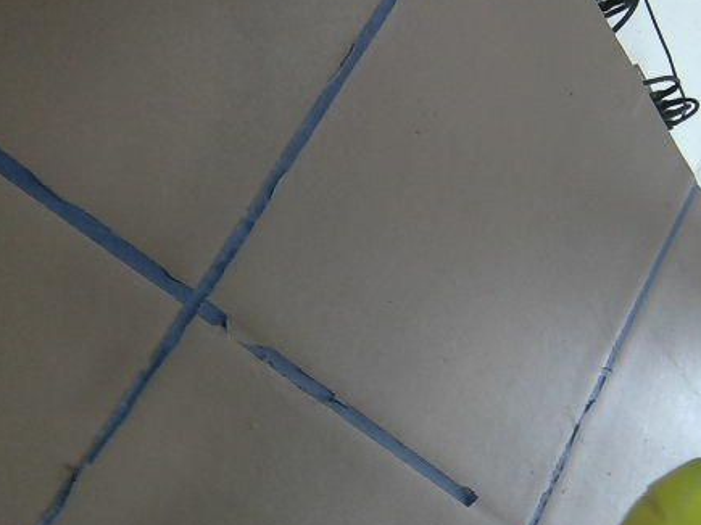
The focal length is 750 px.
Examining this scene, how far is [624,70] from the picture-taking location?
666 millimetres

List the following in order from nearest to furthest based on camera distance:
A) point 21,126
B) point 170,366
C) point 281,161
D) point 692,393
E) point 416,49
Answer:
point 21,126, point 170,366, point 281,161, point 416,49, point 692,393

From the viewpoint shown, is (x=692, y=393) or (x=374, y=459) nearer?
(x=374, y=459)

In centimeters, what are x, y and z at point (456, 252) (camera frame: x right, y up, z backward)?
(7.9, 0.8, -55.5)

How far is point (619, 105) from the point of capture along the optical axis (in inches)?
26.21

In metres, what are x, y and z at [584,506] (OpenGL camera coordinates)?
(0.219, -0.229, -0.693)

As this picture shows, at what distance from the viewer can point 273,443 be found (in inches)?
18.44

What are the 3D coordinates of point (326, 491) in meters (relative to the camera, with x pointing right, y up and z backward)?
(-0.016, -0.155, -0.499)

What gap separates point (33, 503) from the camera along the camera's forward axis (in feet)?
1.244

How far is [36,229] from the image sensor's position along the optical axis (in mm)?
370

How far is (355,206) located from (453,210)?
0.304 feet

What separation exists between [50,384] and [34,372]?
0.010 metres

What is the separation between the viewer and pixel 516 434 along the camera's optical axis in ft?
2.032

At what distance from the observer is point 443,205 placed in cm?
54.3

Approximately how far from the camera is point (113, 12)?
38.5cm

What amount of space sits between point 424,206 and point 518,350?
16.1 centimetres

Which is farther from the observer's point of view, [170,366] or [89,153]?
[170,366]

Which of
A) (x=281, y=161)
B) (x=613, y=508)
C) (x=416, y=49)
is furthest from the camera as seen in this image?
(x=613, y=508)

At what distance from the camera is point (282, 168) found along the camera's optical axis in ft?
1.493

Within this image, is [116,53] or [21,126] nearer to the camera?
[21,126]

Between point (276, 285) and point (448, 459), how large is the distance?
0.215 m

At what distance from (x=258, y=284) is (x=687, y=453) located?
58.9cm

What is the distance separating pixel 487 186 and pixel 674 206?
0.276 m
